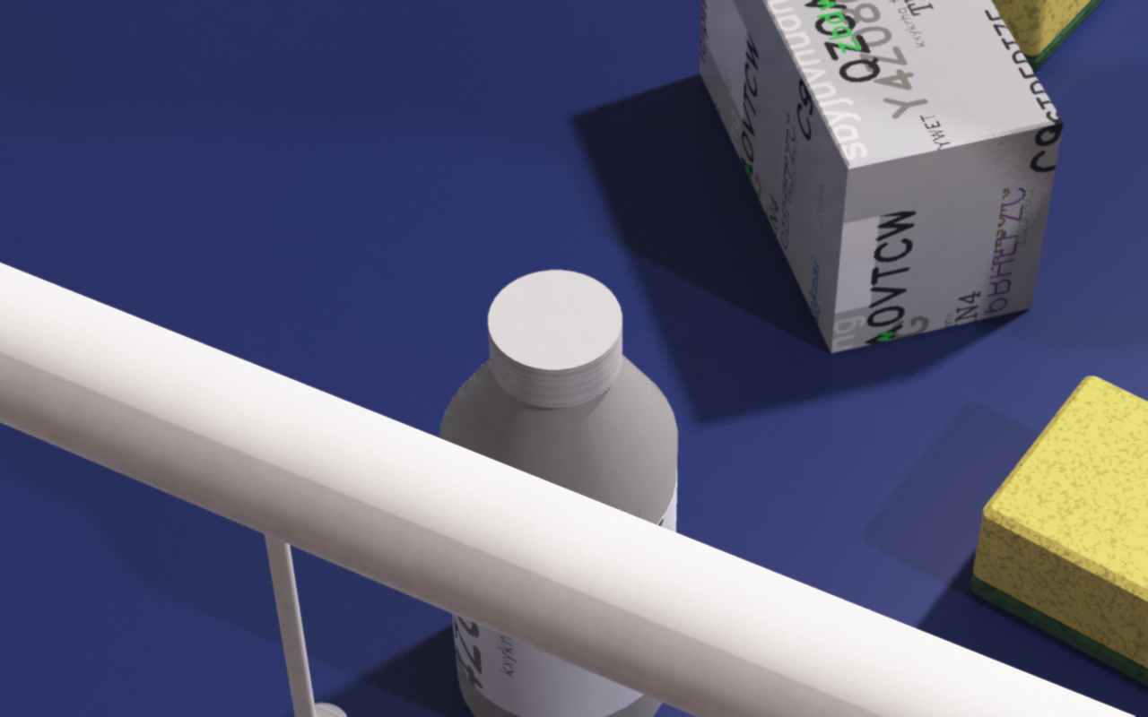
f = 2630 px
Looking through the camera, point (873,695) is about 0.39 m away.
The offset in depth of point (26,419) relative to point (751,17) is -0.32 m.
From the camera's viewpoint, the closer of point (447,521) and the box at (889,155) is point (447,521).
